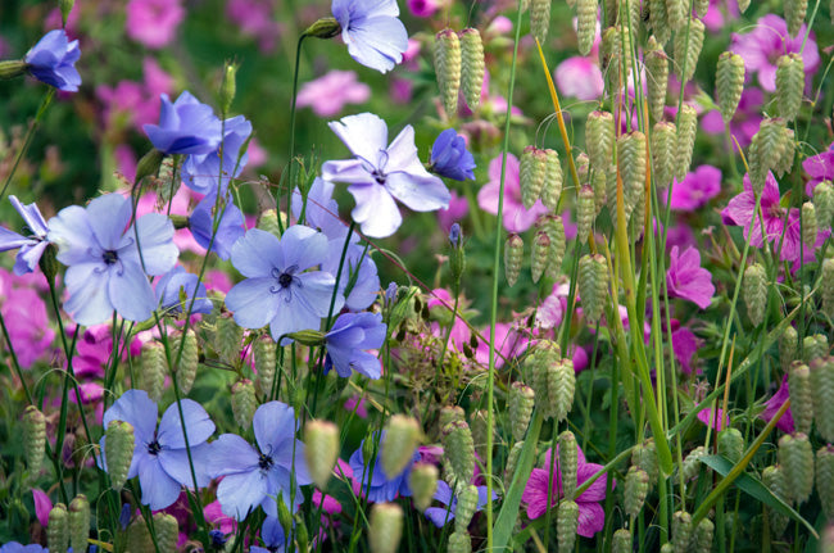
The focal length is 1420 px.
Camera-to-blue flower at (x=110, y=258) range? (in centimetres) 29.8 centimeters
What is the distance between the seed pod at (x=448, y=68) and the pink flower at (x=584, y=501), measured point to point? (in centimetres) 11.5 centimeters
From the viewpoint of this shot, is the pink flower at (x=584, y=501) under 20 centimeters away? no
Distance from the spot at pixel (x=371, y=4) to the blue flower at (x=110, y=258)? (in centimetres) 8.0 centimeters
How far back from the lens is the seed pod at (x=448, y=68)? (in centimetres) 30.7 centimeters
